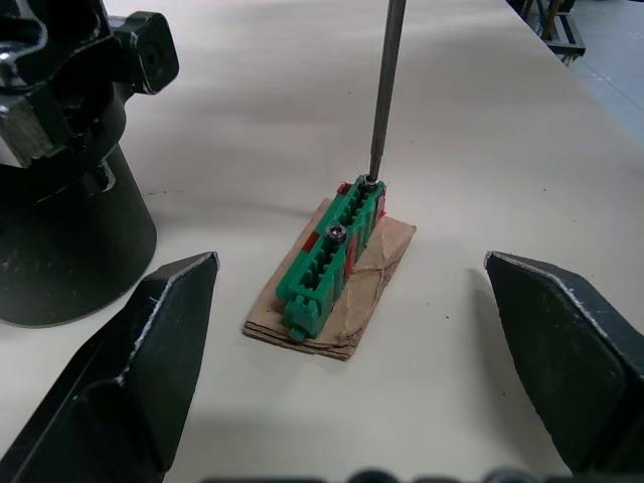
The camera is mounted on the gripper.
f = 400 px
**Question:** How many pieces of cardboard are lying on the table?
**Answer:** There is one piece of cardboard.

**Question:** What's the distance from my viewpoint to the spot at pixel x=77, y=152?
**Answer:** 0.074 metres

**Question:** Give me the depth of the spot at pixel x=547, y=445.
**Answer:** 0.080 metres

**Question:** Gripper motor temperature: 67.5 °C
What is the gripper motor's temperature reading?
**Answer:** The gripper motor temperature reads 67.5 °C.

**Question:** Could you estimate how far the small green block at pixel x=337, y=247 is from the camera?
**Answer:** 0.098 metres

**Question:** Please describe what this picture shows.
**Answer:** A green plastic part with red marks and screws in it sits on a piece of cardboard on a pale table, with a thin metal rod touching one screw and dark gripper fingers on either side.

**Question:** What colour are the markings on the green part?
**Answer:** The green part has red markings on it.

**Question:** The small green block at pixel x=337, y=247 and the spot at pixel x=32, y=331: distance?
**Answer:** 0.079 metres

